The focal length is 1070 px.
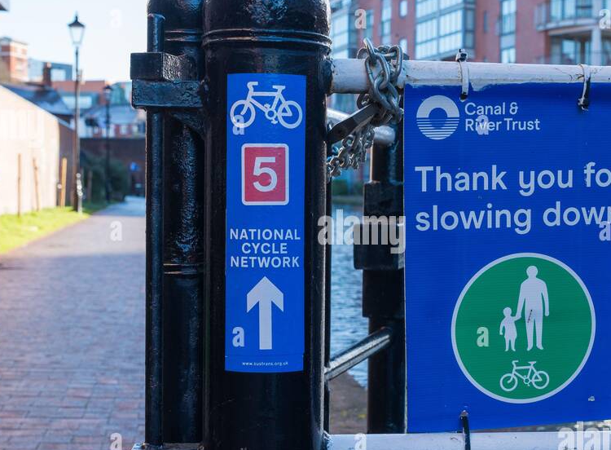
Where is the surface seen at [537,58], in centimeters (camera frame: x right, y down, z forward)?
(1187, -853, 5451)

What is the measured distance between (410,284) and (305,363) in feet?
0.89

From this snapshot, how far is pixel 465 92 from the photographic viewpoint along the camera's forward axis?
2.05 m

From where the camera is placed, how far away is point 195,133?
2.07 m

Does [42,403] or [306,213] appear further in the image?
[42,403]

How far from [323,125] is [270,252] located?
0.26 m

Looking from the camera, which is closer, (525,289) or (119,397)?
(525,289)

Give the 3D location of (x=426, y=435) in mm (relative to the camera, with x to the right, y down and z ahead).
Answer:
(238, 414, 2077)

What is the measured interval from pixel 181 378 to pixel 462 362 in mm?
558

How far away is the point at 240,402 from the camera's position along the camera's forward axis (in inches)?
77.6

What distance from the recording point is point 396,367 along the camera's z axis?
136 inches

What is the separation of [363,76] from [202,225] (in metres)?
0.42

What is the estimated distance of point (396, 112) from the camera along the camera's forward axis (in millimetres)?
2067

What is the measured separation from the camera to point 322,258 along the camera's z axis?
2.02 meters

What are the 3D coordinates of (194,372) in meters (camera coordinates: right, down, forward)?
(-0.22, 0.29, 2.09)

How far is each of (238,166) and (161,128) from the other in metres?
0.21

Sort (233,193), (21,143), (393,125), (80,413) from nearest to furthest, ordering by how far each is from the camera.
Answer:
(233,193) → (393,125) → (80,413) → (21,143)

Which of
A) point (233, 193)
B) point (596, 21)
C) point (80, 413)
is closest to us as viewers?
point (233, 193)

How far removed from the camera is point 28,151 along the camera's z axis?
32.9m

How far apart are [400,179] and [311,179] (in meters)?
1.36

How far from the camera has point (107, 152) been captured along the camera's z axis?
58007 mm

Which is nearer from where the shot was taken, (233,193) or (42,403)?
(233,193)

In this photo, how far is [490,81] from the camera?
2.04 m
